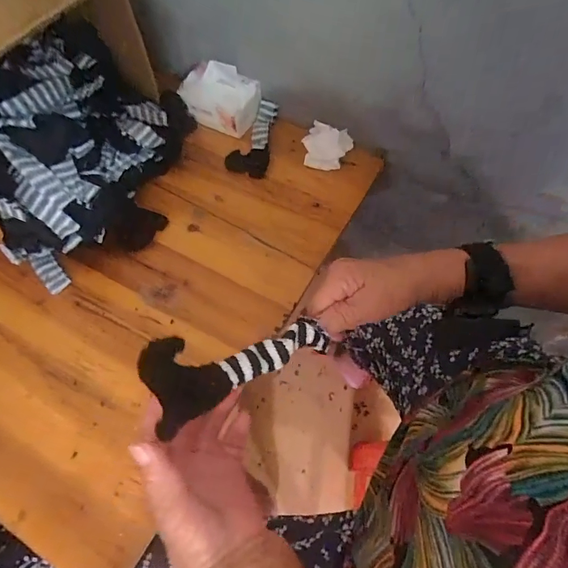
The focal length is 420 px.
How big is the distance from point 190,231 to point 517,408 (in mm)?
530

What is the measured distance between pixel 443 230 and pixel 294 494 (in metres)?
0.65

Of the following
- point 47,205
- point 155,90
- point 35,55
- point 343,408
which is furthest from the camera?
point 343,408

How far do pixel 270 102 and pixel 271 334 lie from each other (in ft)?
1.44

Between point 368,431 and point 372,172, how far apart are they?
0.60 metres

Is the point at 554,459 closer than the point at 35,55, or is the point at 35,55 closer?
the point at 554,459

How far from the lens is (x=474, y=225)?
29.23 inches

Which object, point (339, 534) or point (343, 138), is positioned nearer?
point (339, 534)

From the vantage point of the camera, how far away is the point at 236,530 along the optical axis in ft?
0.94

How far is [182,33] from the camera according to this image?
0.79 meters

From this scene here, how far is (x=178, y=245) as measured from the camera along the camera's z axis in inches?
26.34

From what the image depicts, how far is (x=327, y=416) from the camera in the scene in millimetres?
995

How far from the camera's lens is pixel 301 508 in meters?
0.91

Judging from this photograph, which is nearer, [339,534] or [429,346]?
[339,534]

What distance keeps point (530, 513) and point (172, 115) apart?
79.2 centimetres

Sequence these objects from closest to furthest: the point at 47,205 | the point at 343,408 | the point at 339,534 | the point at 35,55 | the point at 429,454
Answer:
the point at 429,454 → the point at 339,534 → the point at 47,205 → the point at 35,55 → the point at 343,408

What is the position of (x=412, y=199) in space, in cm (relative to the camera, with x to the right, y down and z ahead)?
(23.7, -15.5, 76.6)

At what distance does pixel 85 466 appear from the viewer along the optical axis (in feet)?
1.70

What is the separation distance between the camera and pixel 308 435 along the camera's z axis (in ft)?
3.22

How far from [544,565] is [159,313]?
0.53 m

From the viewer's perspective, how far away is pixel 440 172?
0.70 meters

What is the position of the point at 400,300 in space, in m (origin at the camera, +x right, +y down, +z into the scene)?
(0.099, 0.014, 0.353)

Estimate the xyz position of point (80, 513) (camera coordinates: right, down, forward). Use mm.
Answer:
(-239, 270, 489)
